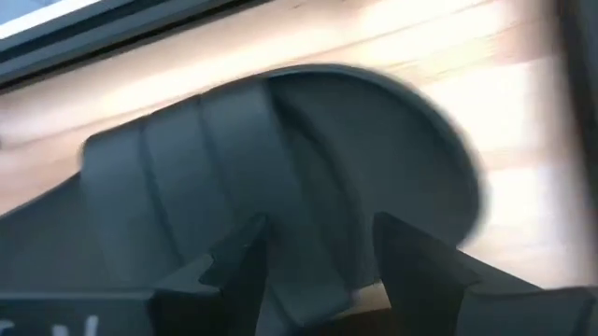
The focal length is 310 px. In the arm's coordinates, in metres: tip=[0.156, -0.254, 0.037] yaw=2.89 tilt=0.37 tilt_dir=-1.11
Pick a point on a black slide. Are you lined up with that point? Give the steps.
Black slide: at (279, 159)
Going straight down, the gripper lands at: (336, 207)
Error right in the picture ≈ -0.021 m
Error up in the picture ≈ 0.021 m
Picture right, in the arm's axes = (cos(yaw), sin(yaw)) = (cos(2.89), sin(2.89)) = (-0.969, 0.249)
Picture up, in the arm's axes = (-sin(yaw), cos(yaw)) = (-0.249, -0.969)
Move = error right · picture right + error up · picture up = -0.021 · (-0.969, 0.249) + 0.021 · (-0.249, -0.969) = (0.015, -0.026) m
Goal = tip + move = (0.156, -0.254) + (0.015, -0.026) = (0.171, -0.280) m
Distance to move = √(0.015² + (-0.026)²) = 0.030 m
Lined up (within 0.02 m)? 0.030 ≥ 0.02, so no
